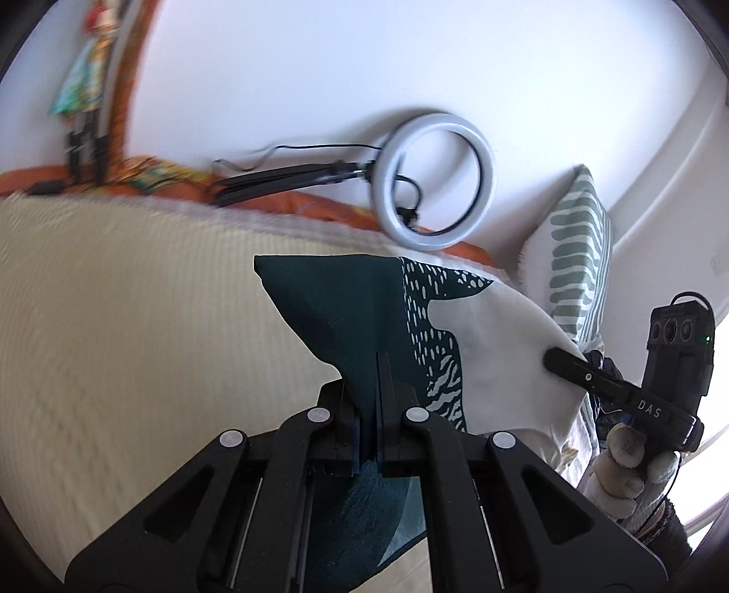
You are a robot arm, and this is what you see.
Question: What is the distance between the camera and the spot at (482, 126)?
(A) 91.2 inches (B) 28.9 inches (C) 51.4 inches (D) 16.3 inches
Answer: (D)

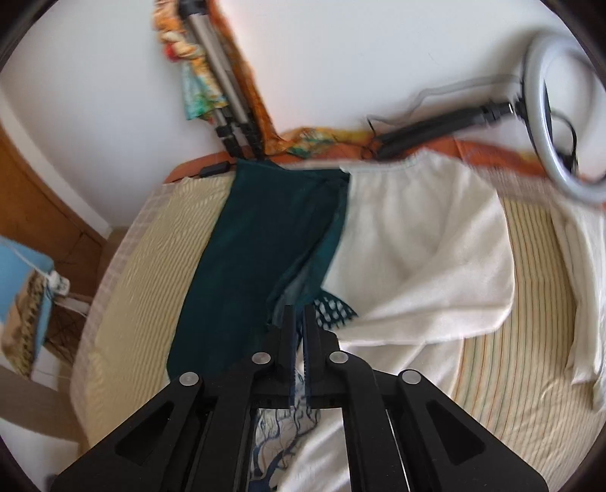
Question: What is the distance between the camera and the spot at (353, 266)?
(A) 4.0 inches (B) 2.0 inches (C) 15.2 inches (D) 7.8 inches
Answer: (D)

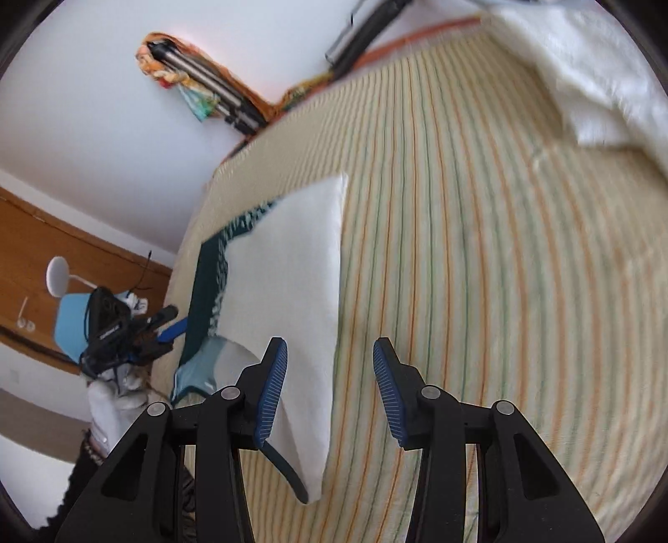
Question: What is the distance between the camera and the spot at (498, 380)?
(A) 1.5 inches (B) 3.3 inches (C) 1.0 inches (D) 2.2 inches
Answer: (B)

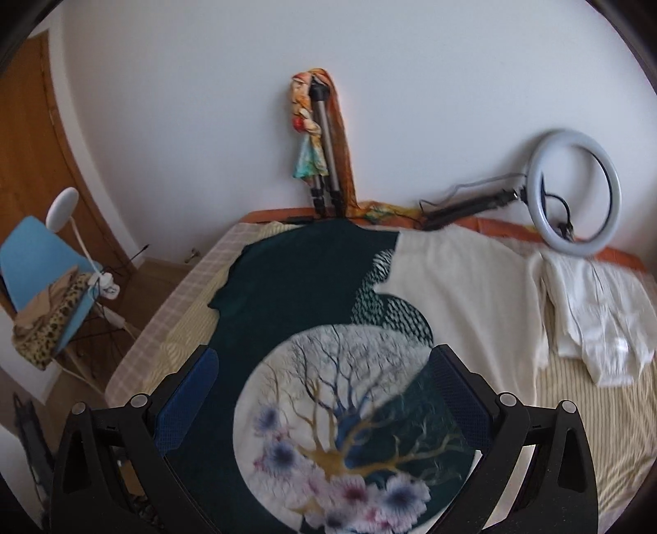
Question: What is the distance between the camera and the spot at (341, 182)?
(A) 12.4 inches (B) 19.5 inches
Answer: (B)

